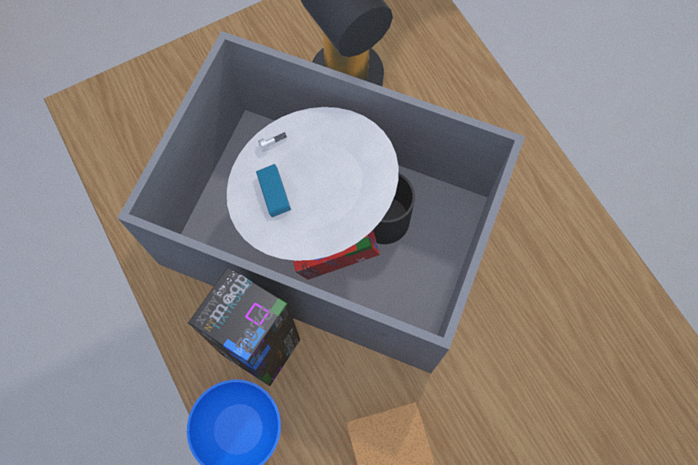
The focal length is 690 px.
The depth at the bowl located at (233, 425) is 32.6 inches.
Along the camera's viewing axis, the plate located at (318, 182) is 31.6 inches out.
Of the block located at (273, 190) and the spot at (390, 3), the more remote from the camera is the spot at (390, 3).
The depth of the spot at (19, 346) is 67.8 inches.
The z-distance from the camera to the bolt located at (271, 141) is 32.4 inches.
